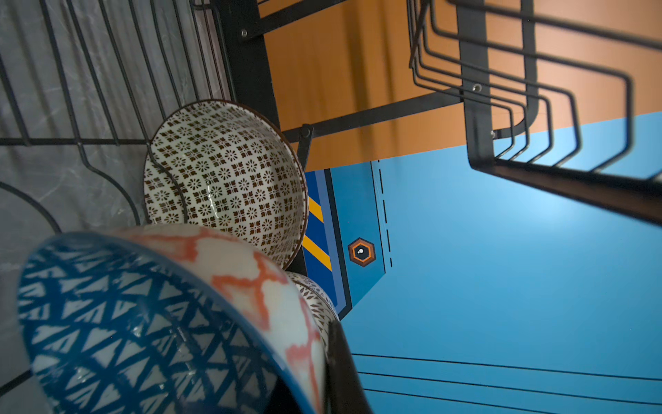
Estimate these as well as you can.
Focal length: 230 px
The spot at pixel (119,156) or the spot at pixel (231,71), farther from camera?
The spot at pixel (231,71) is further away.
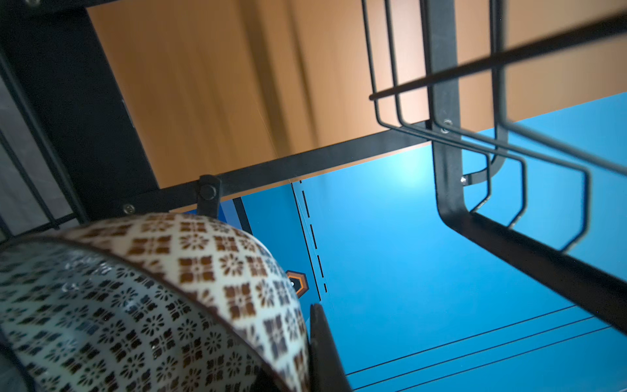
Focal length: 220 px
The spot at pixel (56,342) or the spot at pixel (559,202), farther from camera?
The spot at pixel (559,202) is further away.
